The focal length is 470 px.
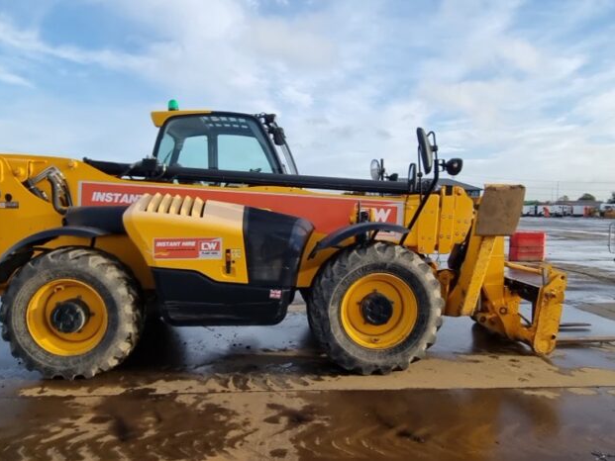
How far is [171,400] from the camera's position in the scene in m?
3.45

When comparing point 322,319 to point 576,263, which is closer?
point 322,319

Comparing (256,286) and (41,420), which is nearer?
(41,420)

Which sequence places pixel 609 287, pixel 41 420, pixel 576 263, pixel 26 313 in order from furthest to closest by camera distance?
pixel 576 263 > pixel 609 287 > pixel 26 313 > pixel 41 420

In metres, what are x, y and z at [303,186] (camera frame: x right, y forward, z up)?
(-0.04, 4.41, 0.41)

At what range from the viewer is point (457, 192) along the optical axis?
4.44m

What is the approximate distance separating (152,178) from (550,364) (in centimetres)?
399

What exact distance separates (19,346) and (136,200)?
1502 millimetres

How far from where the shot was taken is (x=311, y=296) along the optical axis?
12.9ft

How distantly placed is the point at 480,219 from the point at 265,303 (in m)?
2.05

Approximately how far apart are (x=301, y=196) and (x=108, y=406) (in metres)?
2.30

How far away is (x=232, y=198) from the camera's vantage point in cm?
419

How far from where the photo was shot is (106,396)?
347 cm

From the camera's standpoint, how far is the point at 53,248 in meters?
3.95

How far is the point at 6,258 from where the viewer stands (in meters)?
3.73

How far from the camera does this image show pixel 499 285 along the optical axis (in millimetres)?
4555

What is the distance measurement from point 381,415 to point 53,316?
104 inches

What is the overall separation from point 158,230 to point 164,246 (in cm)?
13

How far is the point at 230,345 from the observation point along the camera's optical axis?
4.78m

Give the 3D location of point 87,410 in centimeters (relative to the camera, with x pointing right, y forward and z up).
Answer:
(-155, 323, -126)

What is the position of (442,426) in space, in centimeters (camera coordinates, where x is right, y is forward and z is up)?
(88, 316, -129)

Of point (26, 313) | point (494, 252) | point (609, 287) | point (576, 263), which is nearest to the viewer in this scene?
point (26, 313)

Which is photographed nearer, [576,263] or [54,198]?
[54,198]
